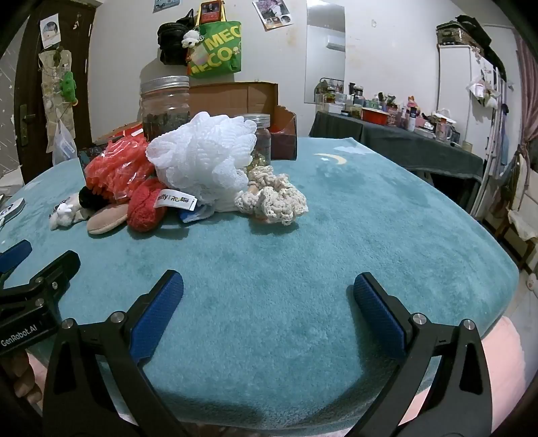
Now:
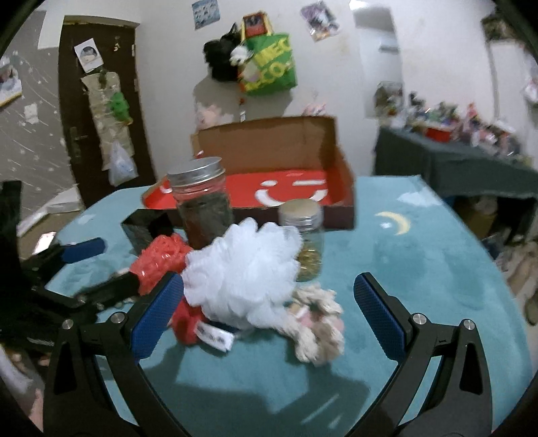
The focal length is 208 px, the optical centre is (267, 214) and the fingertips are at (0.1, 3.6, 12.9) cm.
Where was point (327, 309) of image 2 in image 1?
[285, 184]
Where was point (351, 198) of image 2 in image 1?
[293, 129]
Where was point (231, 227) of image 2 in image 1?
[198, 114]
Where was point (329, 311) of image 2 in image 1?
[287, 185]
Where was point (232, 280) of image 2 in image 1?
[198, 142]
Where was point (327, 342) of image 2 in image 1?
[291, 199]
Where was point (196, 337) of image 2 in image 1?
[157, 207]
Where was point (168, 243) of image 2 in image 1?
[133, 139]
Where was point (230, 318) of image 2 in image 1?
[195, 176]
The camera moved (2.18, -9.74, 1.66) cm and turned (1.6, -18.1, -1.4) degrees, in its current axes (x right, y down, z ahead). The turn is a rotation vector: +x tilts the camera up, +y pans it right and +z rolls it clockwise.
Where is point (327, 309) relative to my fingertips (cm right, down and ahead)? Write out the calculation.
Same point in image 1: (285, 184)
Lens distortion: too large to triangulate
Depth ≈ 15.2 cm
Right of the camera ≈ 4.9 cm
Down from the camera ≈ 7.8 cm
From the fingertips = (right, down, depth) − fingertips = (4.9, 7.8, 15.2) − (0.1, 3.6, 12.9) = (4.8, 4.2, 2.3) cm
Between the fingers? no
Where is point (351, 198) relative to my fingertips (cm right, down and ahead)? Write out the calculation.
Same point in image 1: (293, 129)
Lens distortion: too large to triangulate
Depth ≈ 24.9 cm
Right of the camera ≈ 10.7 cm
Down from the camera ≈ -2.0 cm
From the fingertips = (right, down, depth) − fingertips = (10.7, -2.0, 24.9) − (0.1, 3.6, 12.9) = (10.6, -5.6, 12.0) cm
Between the fingers? no
